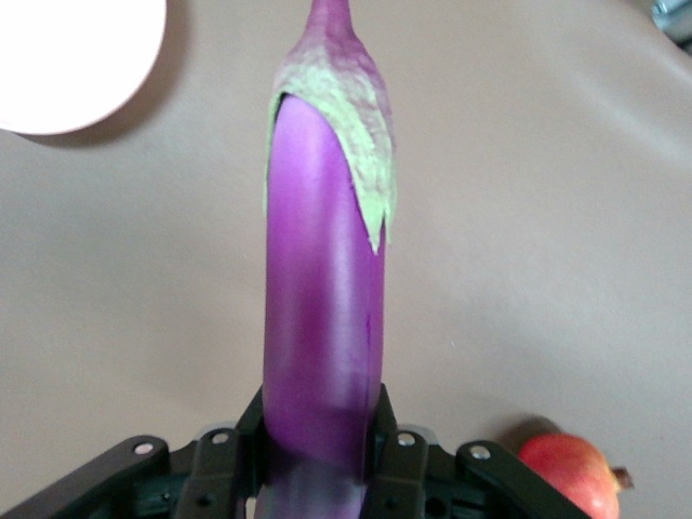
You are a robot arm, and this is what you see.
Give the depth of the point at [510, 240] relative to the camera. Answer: The point at [510, 240] sits about 0.368 metres away.
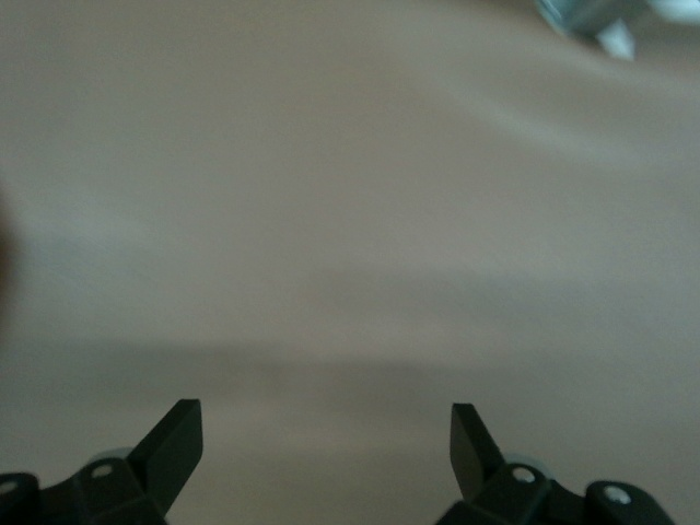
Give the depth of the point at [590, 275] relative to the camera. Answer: The point at [590, 275] sits about 0.315 metres away.
